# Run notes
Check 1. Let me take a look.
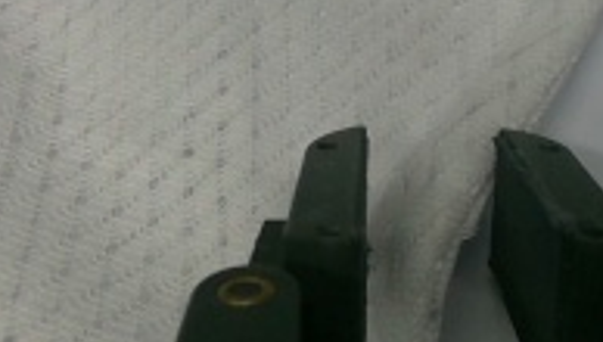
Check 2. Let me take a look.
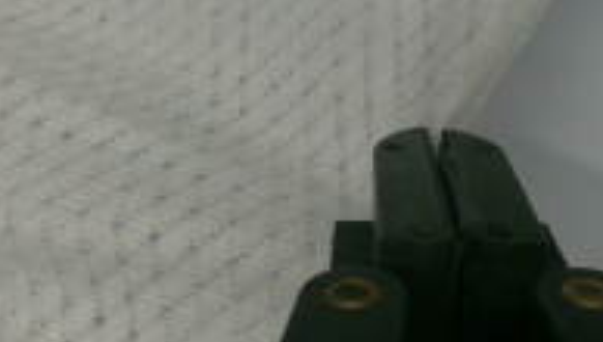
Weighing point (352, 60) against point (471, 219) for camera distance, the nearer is point (471, 219).
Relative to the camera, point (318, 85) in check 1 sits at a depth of 150 mm.
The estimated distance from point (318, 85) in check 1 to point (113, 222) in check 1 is 54 mm.
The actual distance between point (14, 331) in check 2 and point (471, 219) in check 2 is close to 109 mm.
